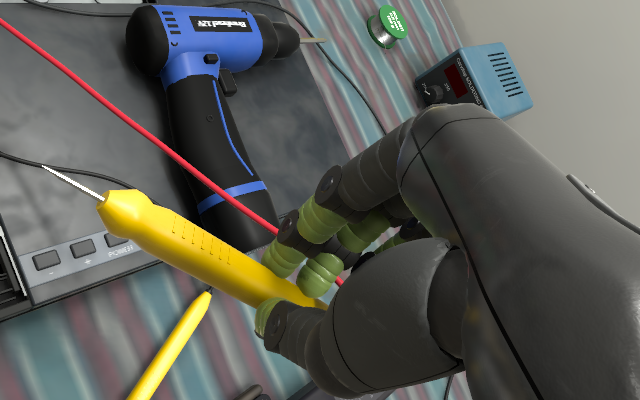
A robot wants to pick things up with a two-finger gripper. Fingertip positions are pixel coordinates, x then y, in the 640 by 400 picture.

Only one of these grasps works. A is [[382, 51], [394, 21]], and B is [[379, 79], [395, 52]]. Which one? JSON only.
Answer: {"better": "A", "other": "finger_hits_object"}

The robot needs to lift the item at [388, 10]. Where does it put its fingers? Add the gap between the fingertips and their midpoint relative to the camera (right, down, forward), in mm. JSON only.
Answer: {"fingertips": [[367, 9], [398, 51]], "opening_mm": 75, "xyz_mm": [91, -245, 730]}

